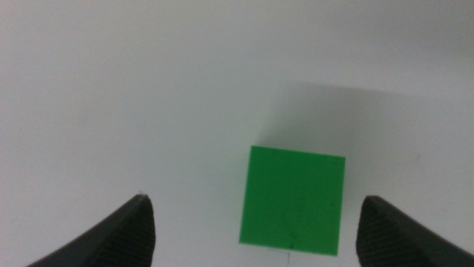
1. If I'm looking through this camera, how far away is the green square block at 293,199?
17 centimetres
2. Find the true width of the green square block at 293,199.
5 centimetres
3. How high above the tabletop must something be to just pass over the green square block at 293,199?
5 centimetres
